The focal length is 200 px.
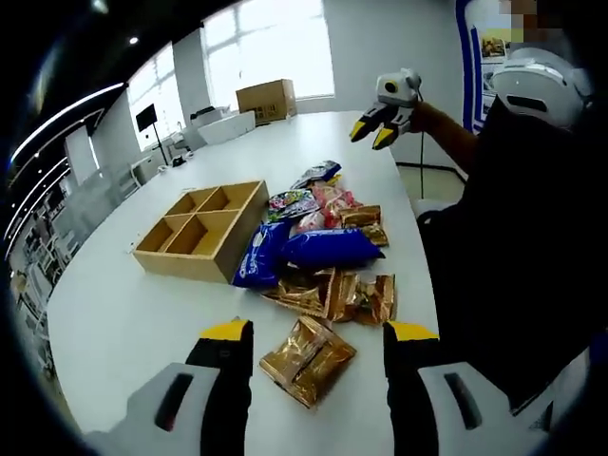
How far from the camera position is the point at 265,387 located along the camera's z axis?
132 millimetres

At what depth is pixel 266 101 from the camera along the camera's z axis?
1.455 metres

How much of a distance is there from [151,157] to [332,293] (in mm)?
3662

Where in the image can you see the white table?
[114, 313]

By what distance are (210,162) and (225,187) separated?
0.475 meters

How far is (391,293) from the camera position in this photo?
179 mm

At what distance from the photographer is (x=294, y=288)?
0.643 ft

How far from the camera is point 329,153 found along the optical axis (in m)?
0.569

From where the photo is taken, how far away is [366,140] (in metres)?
0.667

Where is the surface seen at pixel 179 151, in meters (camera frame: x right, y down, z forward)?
(-2.264, -1.315, 2.556)

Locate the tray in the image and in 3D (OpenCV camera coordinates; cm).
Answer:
(201, 231), at (-19.5, 0.1, 30.4)

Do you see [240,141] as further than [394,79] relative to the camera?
Yes

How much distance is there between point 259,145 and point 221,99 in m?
2.270

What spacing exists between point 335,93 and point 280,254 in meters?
2.327

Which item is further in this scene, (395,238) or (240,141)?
(240,141)

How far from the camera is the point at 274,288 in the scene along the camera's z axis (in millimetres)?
194

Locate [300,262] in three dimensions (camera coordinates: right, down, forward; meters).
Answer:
(-0.016, 0.035, 0.213)

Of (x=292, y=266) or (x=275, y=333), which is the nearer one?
(x=275, y=333)

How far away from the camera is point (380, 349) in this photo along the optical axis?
5.96 inches
